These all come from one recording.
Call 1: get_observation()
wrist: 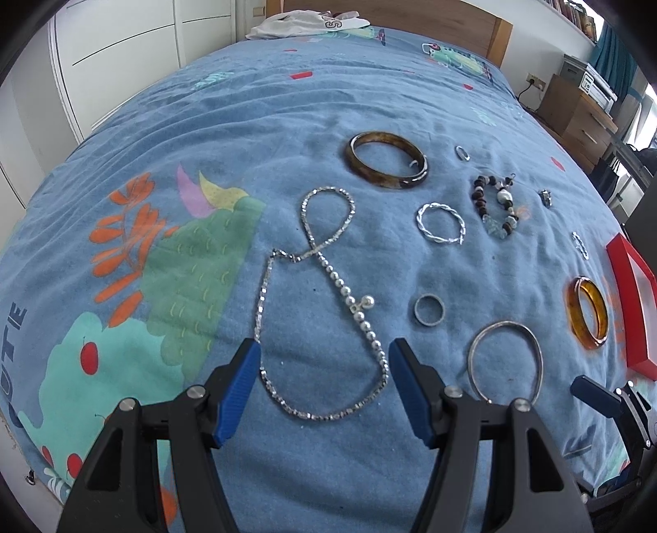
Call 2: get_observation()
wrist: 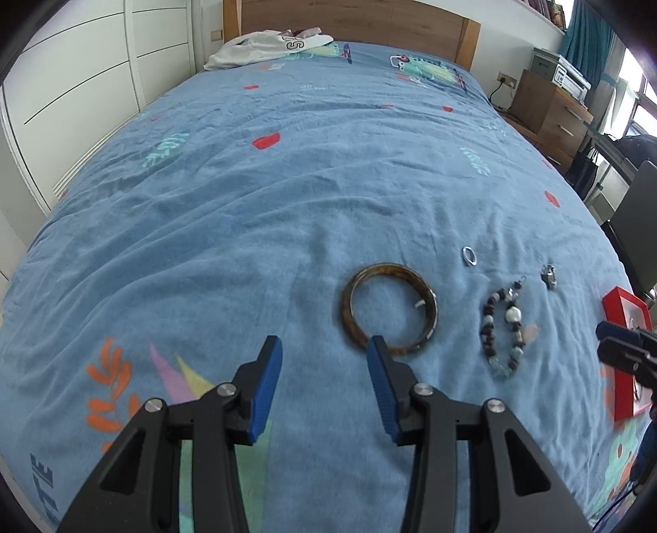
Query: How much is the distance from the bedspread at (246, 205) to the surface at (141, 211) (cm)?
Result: 13.2cm
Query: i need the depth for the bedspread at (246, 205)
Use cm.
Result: 22.8cm
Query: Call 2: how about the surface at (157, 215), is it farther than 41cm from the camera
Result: no
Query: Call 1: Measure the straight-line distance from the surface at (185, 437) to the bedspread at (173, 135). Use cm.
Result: 29.1cm
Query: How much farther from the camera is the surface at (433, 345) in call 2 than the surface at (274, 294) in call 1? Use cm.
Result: 3.4cm
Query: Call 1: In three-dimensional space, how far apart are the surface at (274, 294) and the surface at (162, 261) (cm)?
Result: 8.4cm
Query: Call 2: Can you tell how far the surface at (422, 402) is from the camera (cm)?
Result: 7.1cm
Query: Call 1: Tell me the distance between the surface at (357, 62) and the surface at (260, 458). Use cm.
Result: 66.0cm
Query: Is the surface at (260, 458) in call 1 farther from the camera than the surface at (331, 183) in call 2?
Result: no
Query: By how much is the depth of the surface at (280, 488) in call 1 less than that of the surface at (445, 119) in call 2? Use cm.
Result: 37.1cm
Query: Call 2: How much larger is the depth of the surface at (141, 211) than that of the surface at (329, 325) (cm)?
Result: 4.8cm
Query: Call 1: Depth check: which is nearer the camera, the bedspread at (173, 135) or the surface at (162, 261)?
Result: the surface at (162, 261)
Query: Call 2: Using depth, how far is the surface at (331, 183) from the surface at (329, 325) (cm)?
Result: 15.5cm
